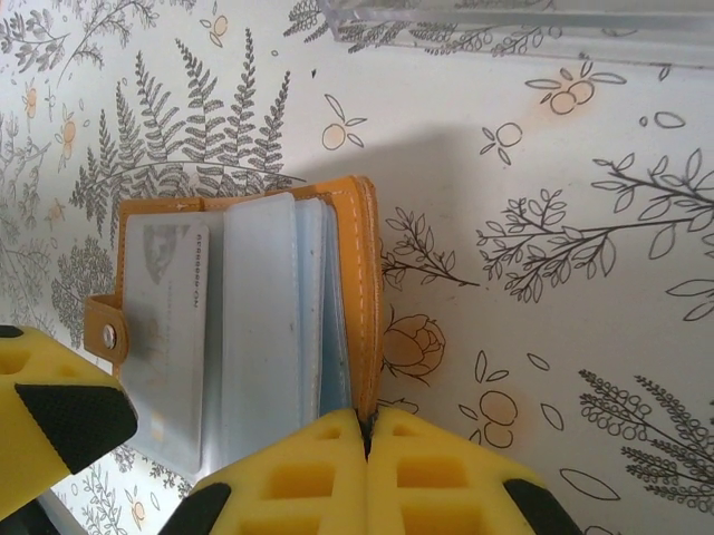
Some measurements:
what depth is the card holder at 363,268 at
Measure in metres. 0.091
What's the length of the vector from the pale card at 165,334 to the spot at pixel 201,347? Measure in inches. 0.7
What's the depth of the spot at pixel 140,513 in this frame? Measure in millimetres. 189
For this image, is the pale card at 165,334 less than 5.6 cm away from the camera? No.
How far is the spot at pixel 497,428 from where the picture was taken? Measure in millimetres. 102
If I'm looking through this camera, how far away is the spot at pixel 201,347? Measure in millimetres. 128
